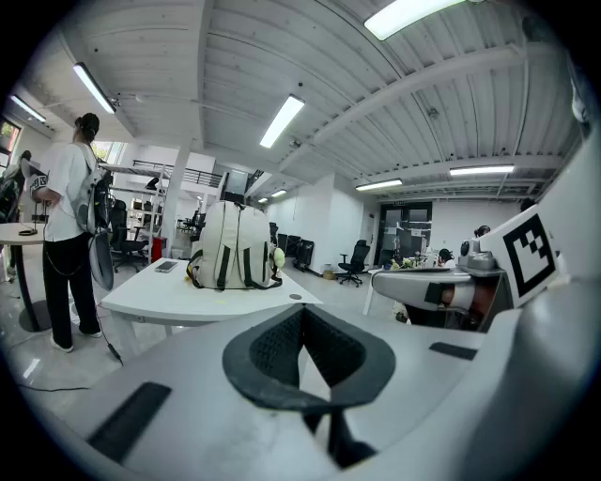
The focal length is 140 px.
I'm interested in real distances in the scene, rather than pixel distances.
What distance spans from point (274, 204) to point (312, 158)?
2.912 metres

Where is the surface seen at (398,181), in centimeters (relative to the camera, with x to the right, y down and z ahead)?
(208.5, -118.6, 258.5)

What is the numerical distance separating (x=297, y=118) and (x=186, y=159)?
2581mm

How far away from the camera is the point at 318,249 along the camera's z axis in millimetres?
3771

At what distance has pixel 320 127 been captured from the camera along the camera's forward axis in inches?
80.25

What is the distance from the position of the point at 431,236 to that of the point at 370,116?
4039 millimetres

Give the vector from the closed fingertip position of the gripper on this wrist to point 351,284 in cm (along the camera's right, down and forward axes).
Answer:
(127.4, 115.4, 329.6)

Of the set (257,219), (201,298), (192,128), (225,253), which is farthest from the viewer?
(192,128)

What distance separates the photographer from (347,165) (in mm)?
3154

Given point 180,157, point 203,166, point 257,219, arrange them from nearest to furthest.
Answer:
point 257,219 < point 180,157 < point 203,166

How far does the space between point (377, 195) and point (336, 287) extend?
371.7 centimetres

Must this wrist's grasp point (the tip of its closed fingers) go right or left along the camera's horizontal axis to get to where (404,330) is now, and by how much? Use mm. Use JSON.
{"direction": "right", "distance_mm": 48}

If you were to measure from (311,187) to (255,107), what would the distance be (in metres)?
2.875

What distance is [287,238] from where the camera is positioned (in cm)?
434.7

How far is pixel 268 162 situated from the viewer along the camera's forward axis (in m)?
3.517

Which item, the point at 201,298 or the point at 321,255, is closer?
the point at 201,298

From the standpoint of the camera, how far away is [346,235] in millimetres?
4008

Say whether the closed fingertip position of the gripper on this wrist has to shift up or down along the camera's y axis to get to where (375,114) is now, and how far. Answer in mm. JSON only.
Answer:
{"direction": "up", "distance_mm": 1820}

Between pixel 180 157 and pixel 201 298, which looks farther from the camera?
pixel 180 157

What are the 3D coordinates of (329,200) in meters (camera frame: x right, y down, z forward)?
(0.742, -0.977, 3.689)

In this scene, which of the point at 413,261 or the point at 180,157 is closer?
the point at 413,261

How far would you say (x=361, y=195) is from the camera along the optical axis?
431.4cm

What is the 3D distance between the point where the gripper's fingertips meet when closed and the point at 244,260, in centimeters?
52.5

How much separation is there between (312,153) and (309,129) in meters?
0.777

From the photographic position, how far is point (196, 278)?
495 mm

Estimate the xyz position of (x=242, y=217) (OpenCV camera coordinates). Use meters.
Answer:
(-0.282, -0.094, 0.651)

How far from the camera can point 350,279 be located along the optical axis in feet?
11.657
